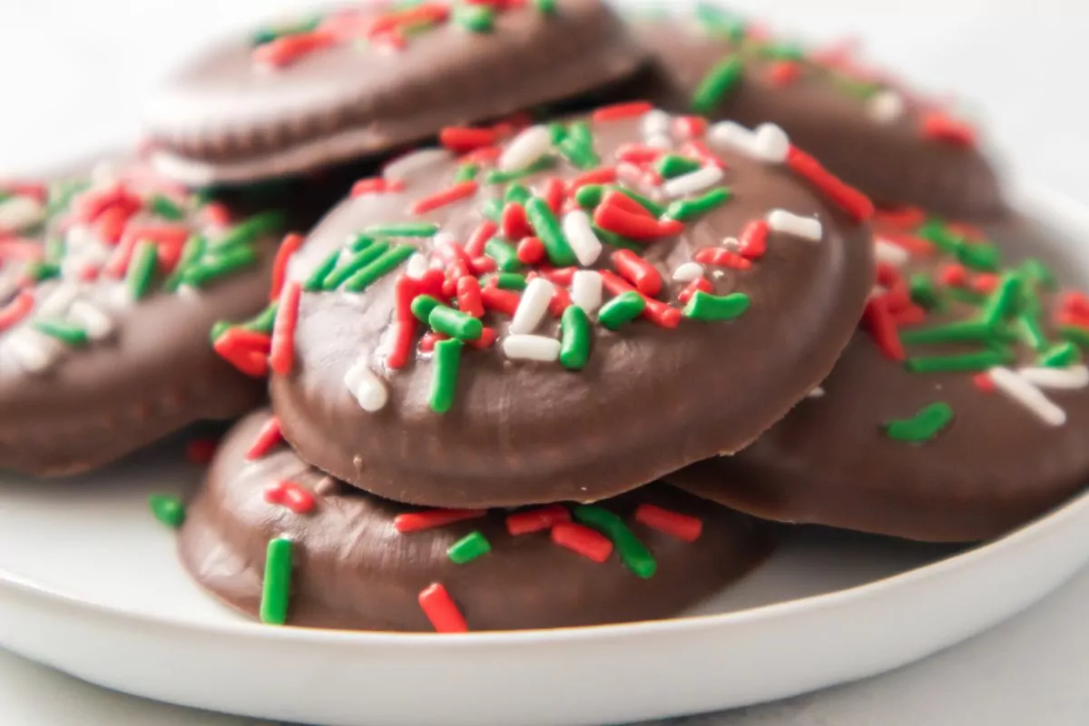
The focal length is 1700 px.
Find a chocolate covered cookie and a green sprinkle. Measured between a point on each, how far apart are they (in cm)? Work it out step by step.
Chocolate covered cookie: pixel (567, 309), depth ≈ 13.9 cm
Green sprinkle: pixel (959, 363), depth ≈ 15.0 cm
Difference across the image ≈ 3.5 cm
Depth difference = 15.0 − 13.9 = 1.1 cm
Total distance = √(difference across the image² + depth difference²) = √(3.5² + 1.1²) = 3.7 cm
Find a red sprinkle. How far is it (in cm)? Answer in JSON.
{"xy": [285, 330], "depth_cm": 15.0}
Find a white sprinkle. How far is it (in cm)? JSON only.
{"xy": [1028, 397], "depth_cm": 14.7}
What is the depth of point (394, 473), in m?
0.139
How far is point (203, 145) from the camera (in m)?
0.173
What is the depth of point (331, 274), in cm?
15.2
